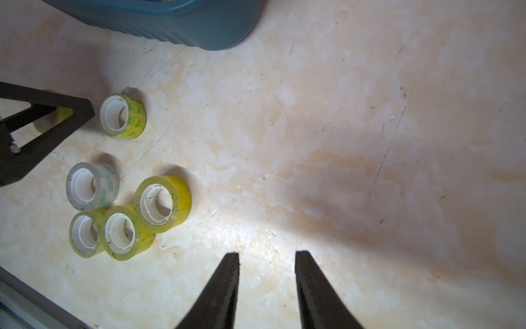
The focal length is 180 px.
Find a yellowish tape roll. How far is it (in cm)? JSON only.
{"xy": [157, 222], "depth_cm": 16.9}
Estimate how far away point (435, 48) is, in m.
0.137
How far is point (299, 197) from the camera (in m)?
0.156
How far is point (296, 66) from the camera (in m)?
0.160
